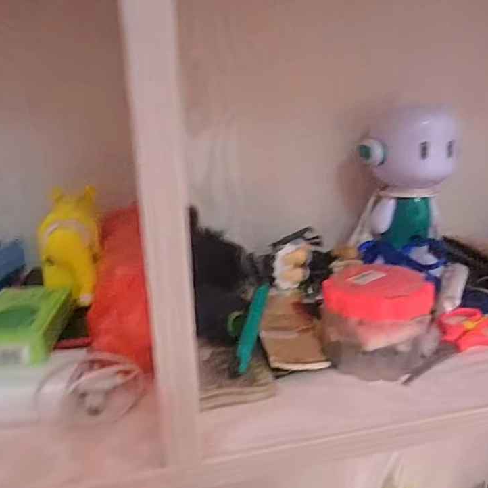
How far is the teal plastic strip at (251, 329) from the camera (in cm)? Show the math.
Edge pixels: (267, 284), (238, 373)
Actual size ≈ 6.9 cm
Size in pixels = √((267 - 238)² + (373 - 284)²) = 94 px
Focal length ≈ 450 px
Depth = focal length × actual size / size in pixels = 450 × 6.9 / 94 = 33.0 cm
